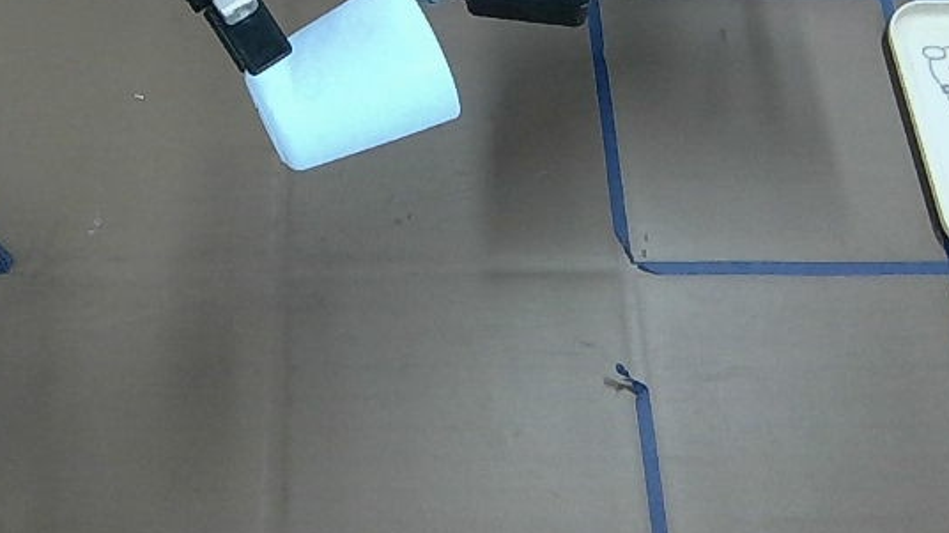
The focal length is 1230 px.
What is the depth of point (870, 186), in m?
0.904
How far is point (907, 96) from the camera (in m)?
0.941
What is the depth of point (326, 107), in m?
0.563
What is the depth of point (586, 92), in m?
0.936
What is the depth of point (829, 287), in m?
0.864
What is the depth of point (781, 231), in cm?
88.3
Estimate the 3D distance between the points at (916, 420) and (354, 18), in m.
0.513
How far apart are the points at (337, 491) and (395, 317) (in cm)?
12.2
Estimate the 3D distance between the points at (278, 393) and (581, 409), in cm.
19.9
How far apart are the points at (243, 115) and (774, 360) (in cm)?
40.9
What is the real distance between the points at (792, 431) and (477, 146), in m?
0.287
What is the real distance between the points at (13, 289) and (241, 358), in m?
0.162
